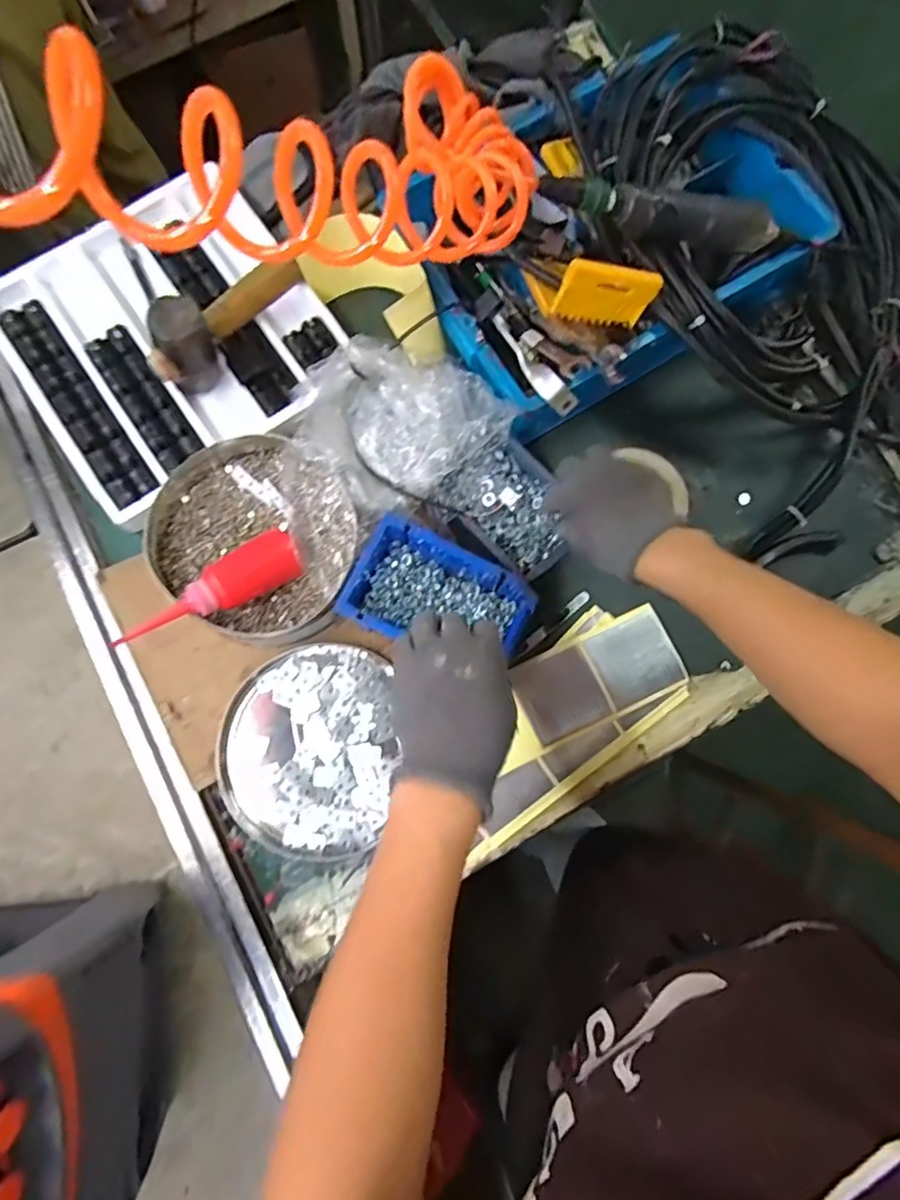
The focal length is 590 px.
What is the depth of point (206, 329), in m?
0.549
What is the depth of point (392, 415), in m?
0.521
